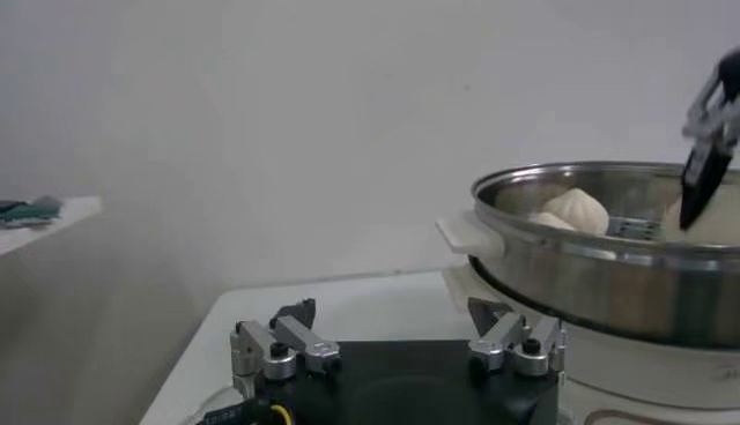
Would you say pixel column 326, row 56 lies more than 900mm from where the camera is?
No.
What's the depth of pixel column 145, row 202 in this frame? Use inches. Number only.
25.9
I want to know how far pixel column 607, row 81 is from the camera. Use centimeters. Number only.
64.5
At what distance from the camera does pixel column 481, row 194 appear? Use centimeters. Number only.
40.3
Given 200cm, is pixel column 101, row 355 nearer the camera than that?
Yes.
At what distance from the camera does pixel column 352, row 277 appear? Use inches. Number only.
28.1
